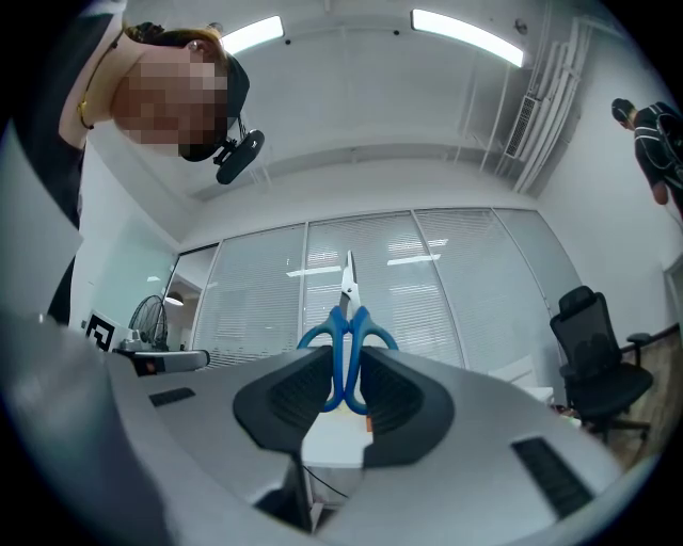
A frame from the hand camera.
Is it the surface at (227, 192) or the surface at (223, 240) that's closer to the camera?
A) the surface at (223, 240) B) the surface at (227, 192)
A) the surface at (223, 240)

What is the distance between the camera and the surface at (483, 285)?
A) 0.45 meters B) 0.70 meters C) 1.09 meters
C) 1.09 meters

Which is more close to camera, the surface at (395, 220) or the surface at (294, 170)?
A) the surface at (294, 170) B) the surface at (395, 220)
B) the surface at (395, 220)

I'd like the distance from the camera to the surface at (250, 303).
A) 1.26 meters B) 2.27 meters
A) 1.26 meters

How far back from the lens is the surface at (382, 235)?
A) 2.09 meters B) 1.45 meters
B) 1.45 meters

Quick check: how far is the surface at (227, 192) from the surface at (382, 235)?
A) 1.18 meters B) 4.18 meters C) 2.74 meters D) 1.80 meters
C) 2.74 meters

